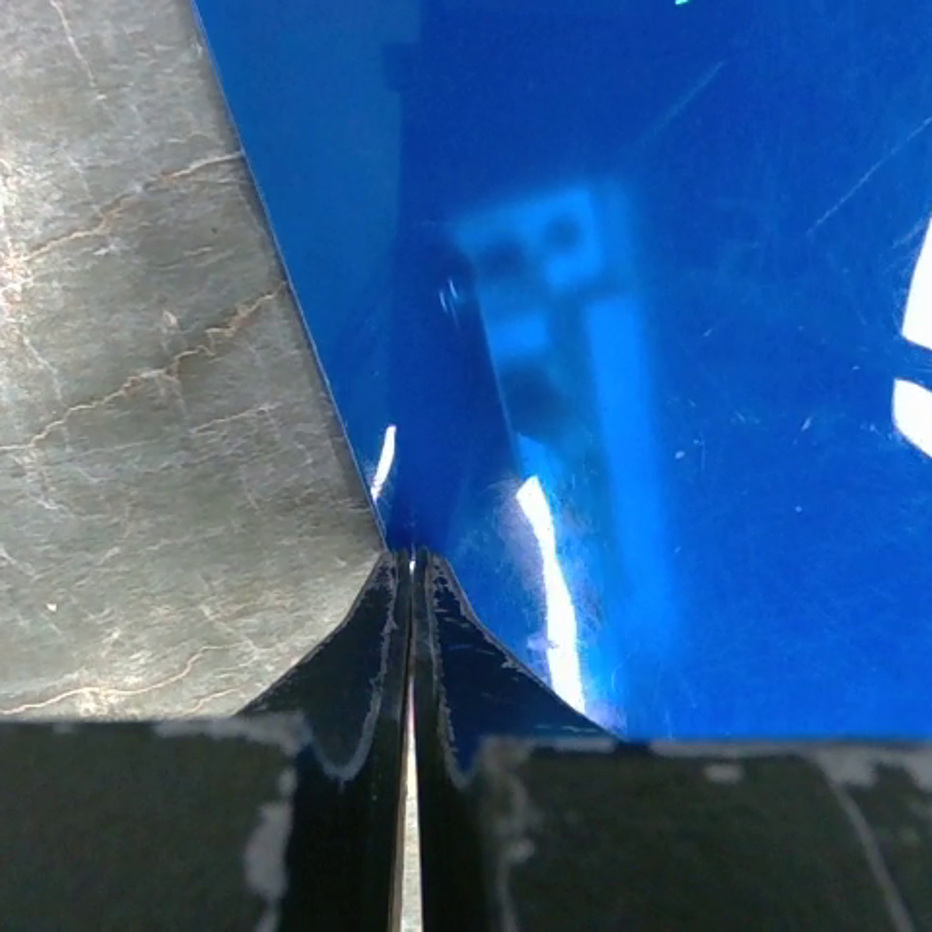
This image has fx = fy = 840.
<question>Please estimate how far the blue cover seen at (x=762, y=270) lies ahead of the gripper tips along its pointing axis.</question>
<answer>0.04 meters</answer>
